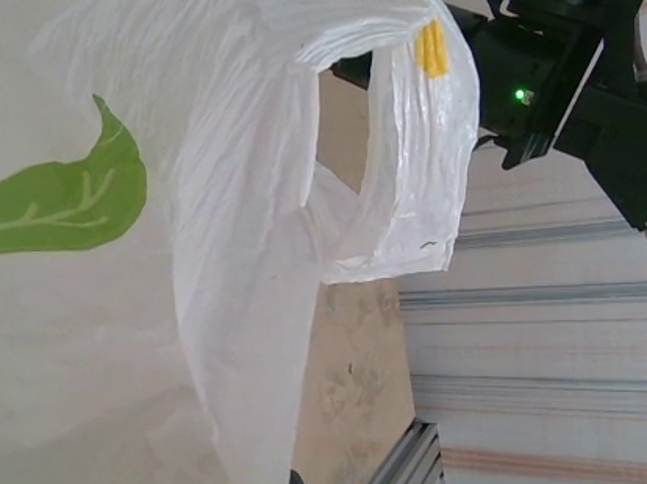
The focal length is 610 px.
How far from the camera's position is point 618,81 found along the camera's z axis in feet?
1.066

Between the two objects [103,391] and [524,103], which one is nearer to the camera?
[103,391]

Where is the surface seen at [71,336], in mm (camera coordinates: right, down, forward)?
(-123, 46, 283)

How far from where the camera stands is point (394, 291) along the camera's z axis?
2.399 feet

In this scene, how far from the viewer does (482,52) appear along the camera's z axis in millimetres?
344

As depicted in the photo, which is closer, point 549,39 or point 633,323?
point 549,39

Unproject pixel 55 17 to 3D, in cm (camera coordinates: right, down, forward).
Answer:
(-12.0, -10.1, 26.9)

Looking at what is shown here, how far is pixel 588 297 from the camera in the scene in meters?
0.717

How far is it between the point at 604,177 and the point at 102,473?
0.996ft

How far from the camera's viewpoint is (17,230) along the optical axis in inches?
10.50

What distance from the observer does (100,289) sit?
0.298 meters

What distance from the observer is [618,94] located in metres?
0.326

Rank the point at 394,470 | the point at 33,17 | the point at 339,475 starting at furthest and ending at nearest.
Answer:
the point at 394,470, the point at 339,475, the point at 33,17

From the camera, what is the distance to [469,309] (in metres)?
0.779

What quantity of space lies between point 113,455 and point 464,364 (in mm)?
580

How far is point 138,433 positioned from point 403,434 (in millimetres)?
497

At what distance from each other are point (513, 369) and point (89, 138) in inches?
24.87

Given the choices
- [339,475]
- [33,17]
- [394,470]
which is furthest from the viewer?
[394,470]

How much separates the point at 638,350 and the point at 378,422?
0.301 metres

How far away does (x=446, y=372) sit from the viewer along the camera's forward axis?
2.656 feet

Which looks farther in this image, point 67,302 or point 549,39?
point 549,39

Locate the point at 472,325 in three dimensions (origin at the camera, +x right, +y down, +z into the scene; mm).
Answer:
(186, 106, 782)

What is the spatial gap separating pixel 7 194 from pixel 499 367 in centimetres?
65.4
